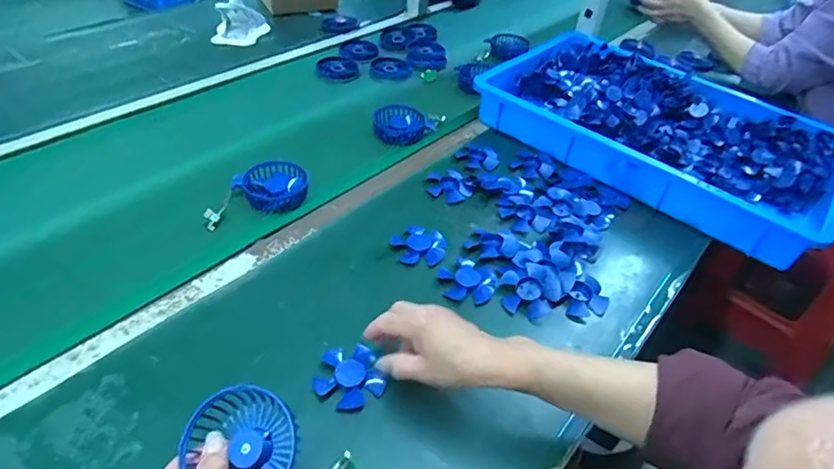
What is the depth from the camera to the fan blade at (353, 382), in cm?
51.9
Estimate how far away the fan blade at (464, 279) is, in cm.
63.5
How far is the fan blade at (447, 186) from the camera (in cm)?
78.2
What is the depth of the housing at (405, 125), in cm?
87.8
